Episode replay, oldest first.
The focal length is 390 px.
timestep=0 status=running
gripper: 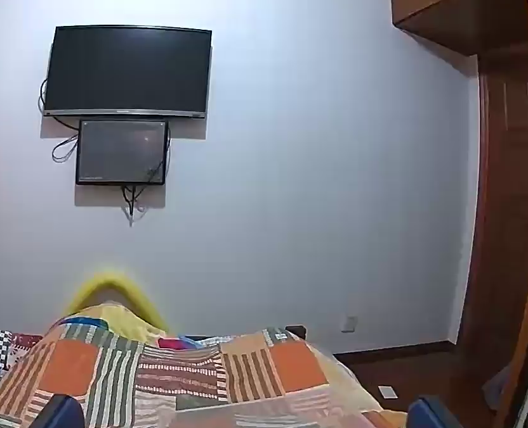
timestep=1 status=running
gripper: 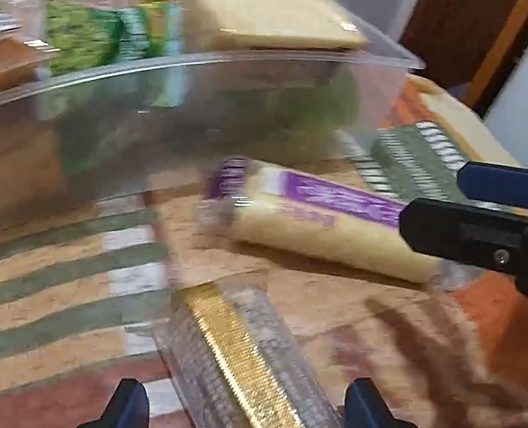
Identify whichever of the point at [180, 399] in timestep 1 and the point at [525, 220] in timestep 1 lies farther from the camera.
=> point at [180, 399] in timestep 1
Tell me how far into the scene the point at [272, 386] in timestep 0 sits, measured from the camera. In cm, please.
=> 79
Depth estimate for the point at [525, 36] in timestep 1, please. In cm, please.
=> 95
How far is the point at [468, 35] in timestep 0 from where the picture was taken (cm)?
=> 199
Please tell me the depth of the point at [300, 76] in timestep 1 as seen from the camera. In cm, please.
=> 17
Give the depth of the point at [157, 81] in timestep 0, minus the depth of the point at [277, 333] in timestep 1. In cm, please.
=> 152
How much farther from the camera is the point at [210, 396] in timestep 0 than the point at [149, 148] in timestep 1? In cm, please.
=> 56
